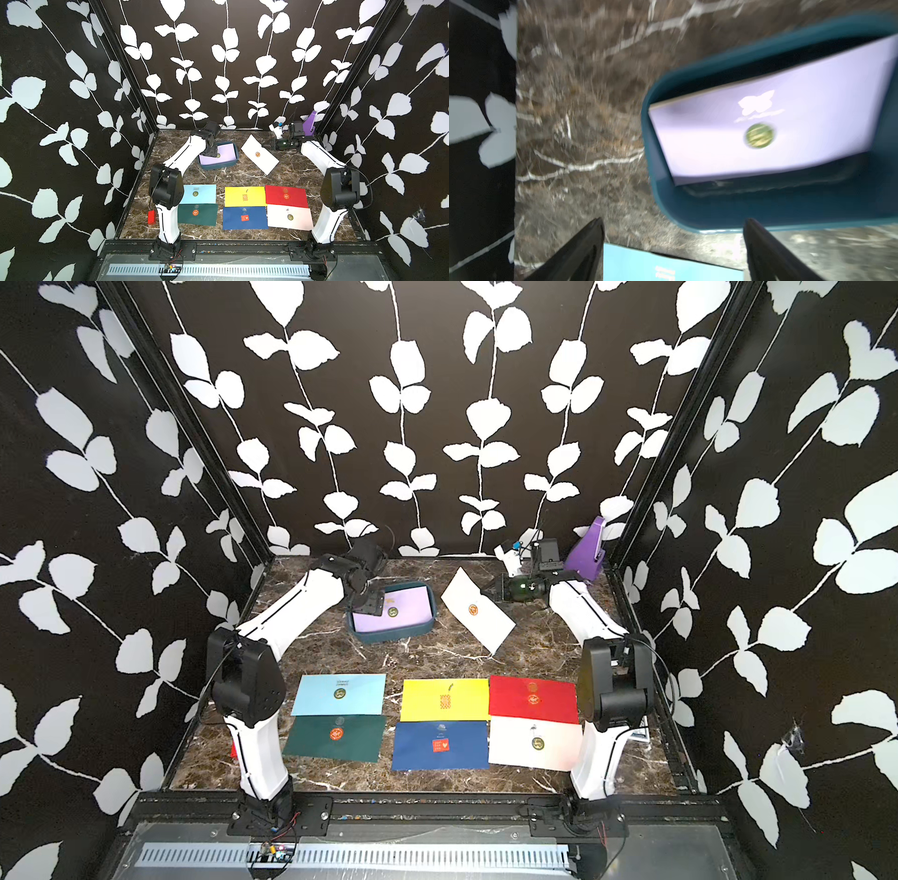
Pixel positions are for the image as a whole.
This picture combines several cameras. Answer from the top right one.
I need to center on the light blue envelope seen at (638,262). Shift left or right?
Left for the light blue envelope seen at (638,262).
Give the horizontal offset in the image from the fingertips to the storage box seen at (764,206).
10.9 cm to the right to line up with the storage box seen at (764,206).
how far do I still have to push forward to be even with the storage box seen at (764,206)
About 6.4 cm.
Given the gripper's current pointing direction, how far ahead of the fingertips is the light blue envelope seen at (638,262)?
7.7 cm or so.
